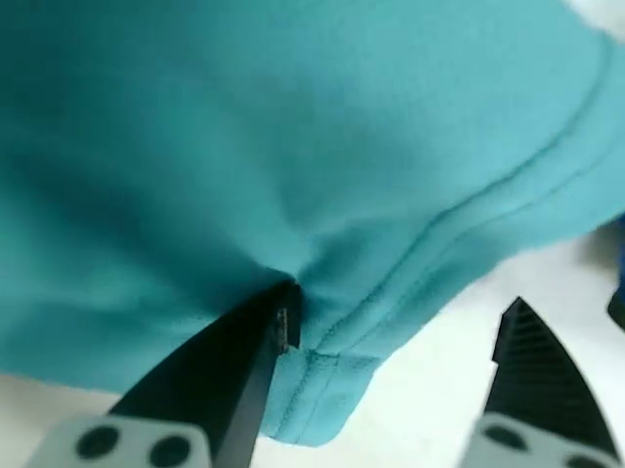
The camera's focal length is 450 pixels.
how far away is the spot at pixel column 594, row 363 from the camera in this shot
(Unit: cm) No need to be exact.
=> about 14 cm
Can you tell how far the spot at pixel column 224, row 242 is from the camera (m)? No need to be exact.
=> about 0.12 m
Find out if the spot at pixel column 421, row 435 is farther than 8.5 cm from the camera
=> yep
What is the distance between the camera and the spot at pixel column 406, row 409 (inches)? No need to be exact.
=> about 7 in
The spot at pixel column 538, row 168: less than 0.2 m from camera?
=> yep
